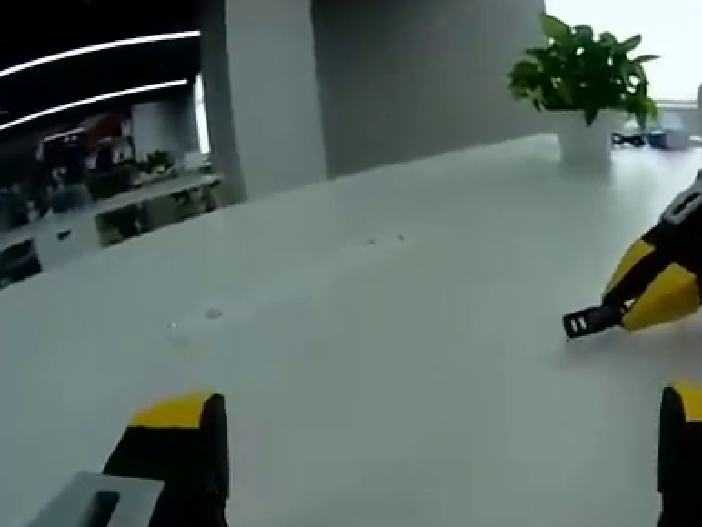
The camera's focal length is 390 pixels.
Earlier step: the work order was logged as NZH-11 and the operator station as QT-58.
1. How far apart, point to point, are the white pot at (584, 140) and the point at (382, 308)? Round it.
71 cm
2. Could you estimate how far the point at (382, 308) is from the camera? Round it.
30 cm
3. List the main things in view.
White table, potted plant, black and yellow grippers, pillar, ceiling lights, cluttered background shelf
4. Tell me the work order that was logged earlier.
The work order was logged as NZH-11.
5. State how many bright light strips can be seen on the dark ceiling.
There are two bright light strips on the ceiling.
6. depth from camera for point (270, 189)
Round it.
248 cm
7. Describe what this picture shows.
A nearly bare white table in a dim room, with a leafy potted plant at its far side and black and yellow gripper parts reaching in from the edges.
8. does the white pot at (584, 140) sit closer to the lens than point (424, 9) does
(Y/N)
Y
